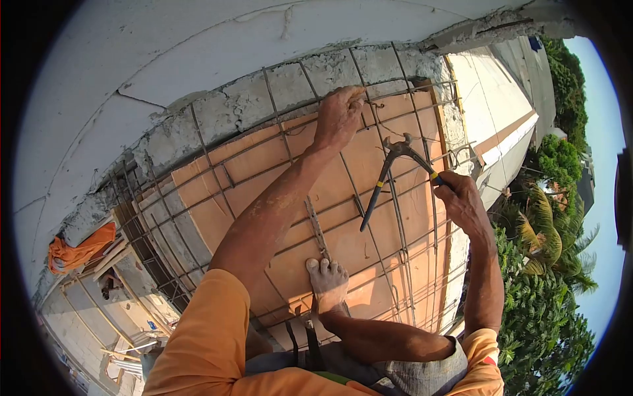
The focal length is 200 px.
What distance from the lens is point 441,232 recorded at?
1.844 feet

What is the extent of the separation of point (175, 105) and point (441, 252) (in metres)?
0.848

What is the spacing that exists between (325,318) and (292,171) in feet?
1.223

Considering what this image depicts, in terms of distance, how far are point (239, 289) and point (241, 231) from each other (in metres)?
0.075

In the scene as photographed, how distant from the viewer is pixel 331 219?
0.449 m

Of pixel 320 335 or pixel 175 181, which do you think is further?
pixel 320 335

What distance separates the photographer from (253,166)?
381 millimetres

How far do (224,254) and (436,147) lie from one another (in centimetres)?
53.0

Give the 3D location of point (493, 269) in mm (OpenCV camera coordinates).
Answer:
(273, 114, 221)

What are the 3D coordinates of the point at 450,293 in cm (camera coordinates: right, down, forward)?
(54.5, 40.4, 66.8)

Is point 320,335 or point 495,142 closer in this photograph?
point 320,335

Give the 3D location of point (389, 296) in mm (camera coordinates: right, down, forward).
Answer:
(215, 317, 576)

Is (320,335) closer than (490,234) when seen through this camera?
No

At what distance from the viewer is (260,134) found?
0.362 metres

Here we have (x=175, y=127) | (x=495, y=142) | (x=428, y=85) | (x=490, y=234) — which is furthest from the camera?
(x=495, y=142)

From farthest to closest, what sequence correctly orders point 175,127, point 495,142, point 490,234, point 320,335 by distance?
point 495,142
point 320,335
point 175,127
point 490,234

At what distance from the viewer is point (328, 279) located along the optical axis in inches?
18.19

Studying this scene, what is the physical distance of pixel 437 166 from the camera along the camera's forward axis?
488 mm

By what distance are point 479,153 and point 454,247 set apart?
4.723 meters

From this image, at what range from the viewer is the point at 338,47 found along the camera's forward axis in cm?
32.9

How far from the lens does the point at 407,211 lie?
0.498 meters

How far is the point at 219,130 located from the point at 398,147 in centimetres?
33.8

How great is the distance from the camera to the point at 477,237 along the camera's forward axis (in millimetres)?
236
